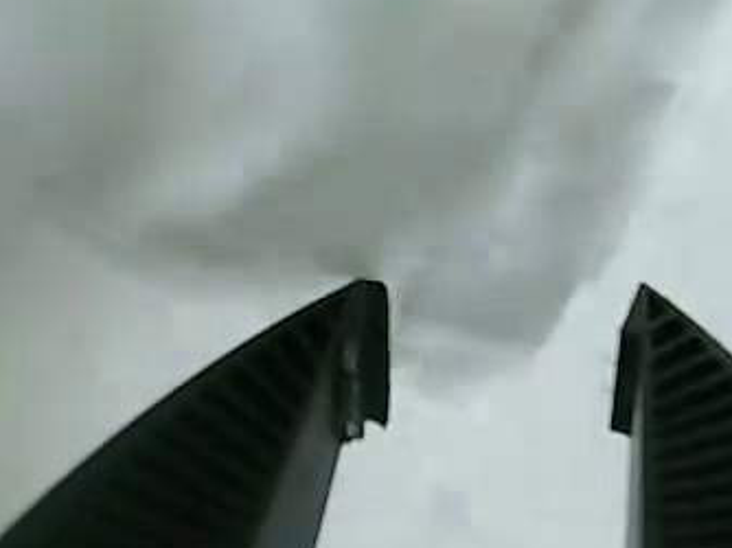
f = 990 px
Query: Distance of the spot at pixel (x=687, y=292) from the lens?
Result: 16.6 cm.
Query: please estimate depth for the spot at pixel (x=395, y=343)
Result: 17.5 cm.
Query: Quick check: how far is the spot at pixel (x=69, y=544) from the spot at pixel (x=616, y=242)?
Result: 10.3 cm.
Query: What is the Euclidean distance between the spot at pixel (x=573, y=246) and the spot at pixel (x=395, y=343)?
Result: 3.6 cm.
Query: So how far is the spot at pixel (x=448, y=402) from the spot at pixel (x=722, y=3)?
Result: 8.3 cm.
